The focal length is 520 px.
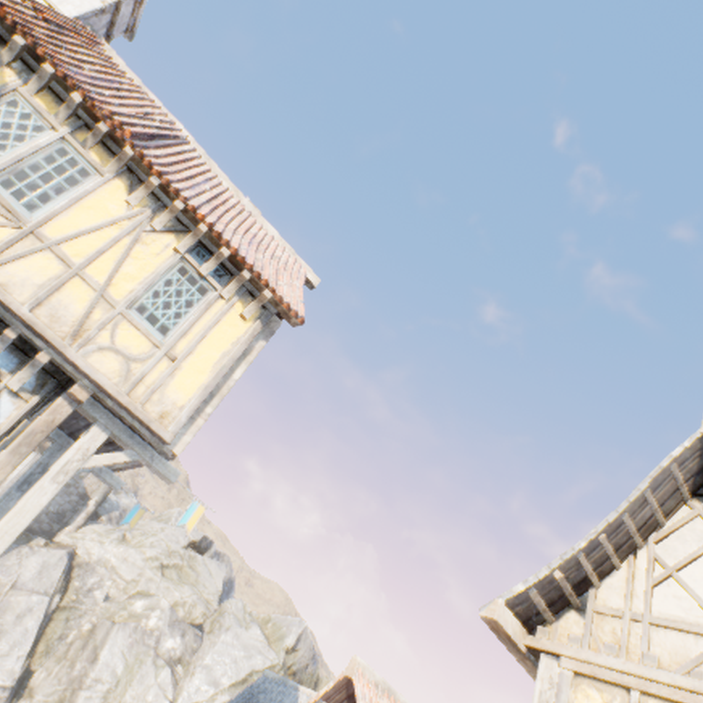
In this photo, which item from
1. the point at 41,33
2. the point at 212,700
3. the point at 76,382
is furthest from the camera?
the point at 212,700

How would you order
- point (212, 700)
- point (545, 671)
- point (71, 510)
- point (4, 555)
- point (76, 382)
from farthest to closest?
1. point (71, 510)
2. point (4, 555)
3. point (212, 700)
4. point (76, 382)
5. point (545, 671)

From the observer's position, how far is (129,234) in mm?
7921

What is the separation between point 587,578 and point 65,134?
31.8ft

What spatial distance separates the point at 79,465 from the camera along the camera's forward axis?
721cm

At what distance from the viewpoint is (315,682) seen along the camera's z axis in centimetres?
4051

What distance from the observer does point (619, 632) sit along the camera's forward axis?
655cm

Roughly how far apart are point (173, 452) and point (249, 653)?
115 feet

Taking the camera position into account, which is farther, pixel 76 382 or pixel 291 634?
pixel 291 634

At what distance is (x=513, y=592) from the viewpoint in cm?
679

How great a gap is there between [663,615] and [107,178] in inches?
379

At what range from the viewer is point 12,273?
22.3 feet

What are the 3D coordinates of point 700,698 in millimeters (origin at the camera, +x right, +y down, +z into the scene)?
(3645, 3585, 5700)

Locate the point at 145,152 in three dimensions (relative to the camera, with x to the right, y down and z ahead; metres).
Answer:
(-3.36, -3.29, 8.17)

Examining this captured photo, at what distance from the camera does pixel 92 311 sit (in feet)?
24.1

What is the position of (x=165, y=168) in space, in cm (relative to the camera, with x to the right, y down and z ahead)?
(-334, -333, 902)

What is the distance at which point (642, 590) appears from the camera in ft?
22.1

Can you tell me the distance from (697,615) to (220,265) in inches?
322

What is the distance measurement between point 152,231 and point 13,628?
124 ft

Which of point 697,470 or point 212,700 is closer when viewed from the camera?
point 697,470

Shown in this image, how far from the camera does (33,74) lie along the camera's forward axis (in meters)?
7.45

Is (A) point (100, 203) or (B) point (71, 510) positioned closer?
(A) point (100, 203)

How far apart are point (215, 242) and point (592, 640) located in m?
7.78
